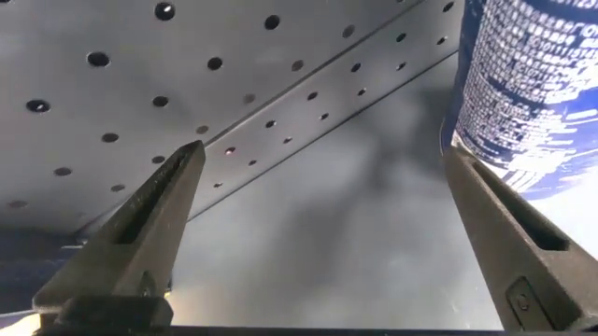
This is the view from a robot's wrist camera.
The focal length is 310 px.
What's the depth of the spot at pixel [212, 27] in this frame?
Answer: 9.6 centimetres
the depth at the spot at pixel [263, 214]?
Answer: 18.3 centimetres
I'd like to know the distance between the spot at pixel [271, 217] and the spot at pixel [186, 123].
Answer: 7.9 centimetres
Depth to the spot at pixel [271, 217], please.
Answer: 18.1 centimetres
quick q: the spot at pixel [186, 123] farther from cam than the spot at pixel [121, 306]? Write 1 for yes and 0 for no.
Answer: 1
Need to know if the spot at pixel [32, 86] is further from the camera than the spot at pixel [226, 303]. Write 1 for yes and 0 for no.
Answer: 0
